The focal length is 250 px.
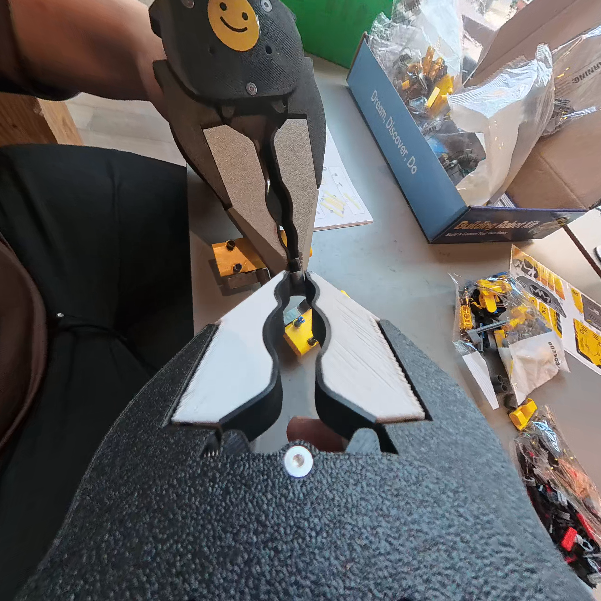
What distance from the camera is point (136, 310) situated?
1.052 ft

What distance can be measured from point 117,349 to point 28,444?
94 mm

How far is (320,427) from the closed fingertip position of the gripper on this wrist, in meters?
0.098

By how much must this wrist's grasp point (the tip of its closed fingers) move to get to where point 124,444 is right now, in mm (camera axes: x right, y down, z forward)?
(-40, 47, -95)

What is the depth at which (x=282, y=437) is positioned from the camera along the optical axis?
0.163m

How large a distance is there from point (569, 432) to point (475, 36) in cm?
74.6

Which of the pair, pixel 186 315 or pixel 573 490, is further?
pixel 186 315

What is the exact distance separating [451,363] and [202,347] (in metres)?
0.228

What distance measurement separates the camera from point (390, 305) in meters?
0.238

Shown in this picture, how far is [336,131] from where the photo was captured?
0.340 meters

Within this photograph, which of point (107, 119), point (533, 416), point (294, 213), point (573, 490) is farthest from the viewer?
point (107, 119)

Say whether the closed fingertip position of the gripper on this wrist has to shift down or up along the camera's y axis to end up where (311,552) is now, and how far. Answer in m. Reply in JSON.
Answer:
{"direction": "down", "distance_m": 0.054}

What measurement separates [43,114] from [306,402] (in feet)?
3.253

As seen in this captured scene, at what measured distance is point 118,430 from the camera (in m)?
0.061

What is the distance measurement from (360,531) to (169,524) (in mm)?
32

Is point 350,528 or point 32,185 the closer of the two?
point 350,528

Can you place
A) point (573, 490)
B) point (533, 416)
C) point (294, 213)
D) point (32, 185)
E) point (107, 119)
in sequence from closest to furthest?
point (294, 213)
point (573, 490)
point (533, 416)
point (32, 185)
point (107, 119)

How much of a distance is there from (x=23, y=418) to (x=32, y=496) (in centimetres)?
5.6

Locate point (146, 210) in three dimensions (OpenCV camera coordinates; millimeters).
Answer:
(-199, -117, 327)

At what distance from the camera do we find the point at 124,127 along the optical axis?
43.33 inches

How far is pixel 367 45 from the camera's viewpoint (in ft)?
1.148

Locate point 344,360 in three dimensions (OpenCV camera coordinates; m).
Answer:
(0.014, 0.019, 0.080)

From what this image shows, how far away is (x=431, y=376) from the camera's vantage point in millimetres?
75

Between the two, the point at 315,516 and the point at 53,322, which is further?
the point at 53,322

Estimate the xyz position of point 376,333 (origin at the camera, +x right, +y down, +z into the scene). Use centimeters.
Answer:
(2.8, 1.2, 9.1)

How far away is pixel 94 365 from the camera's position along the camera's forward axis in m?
0.236

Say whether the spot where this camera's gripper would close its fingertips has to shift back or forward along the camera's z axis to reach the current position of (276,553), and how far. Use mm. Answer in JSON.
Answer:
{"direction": "back", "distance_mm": 113}
